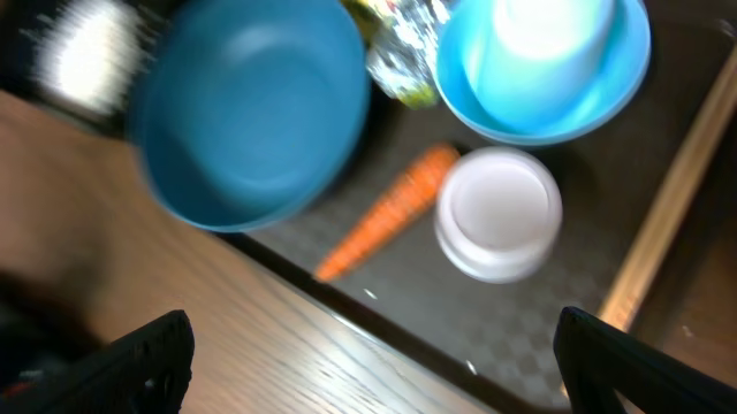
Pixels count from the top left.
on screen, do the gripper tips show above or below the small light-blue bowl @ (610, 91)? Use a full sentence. The gripper tips appear below the small light-blue bowl @ (610, 91) in the photo.
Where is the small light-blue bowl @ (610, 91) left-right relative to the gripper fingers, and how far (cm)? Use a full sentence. To line the gripper up with the small light-blue bowl @ (610, 91), it needs to move 14.2 cm to the right.
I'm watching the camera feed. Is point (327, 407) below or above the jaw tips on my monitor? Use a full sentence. Point (327, 407) appears below the jaw tips in the picture.
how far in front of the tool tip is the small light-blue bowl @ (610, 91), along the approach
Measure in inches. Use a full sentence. Only counting the approach direction, the small light-blue bowl @ (610, 91) is forward of the fingertip plane by 6.0 in.
